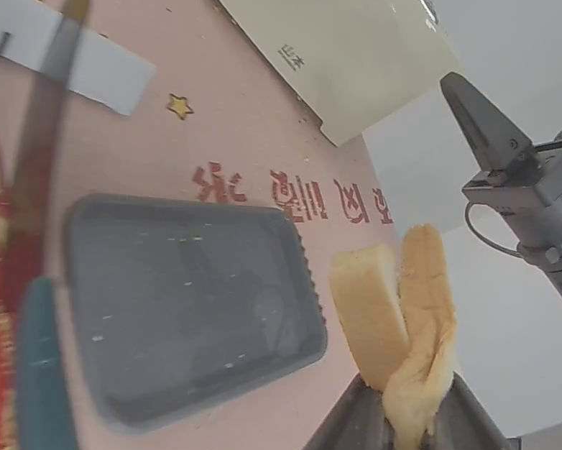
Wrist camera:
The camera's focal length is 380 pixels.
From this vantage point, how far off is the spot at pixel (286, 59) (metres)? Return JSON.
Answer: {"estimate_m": 0.347}
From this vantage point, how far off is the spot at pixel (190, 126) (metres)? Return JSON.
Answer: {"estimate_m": 0.255}
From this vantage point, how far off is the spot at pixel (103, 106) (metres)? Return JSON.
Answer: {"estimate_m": 0.208}
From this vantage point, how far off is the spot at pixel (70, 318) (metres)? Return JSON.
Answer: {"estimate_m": 0.164}
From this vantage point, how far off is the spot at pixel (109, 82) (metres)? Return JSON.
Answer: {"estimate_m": 0.199}
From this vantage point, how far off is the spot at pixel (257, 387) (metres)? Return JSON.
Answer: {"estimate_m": 0.214}
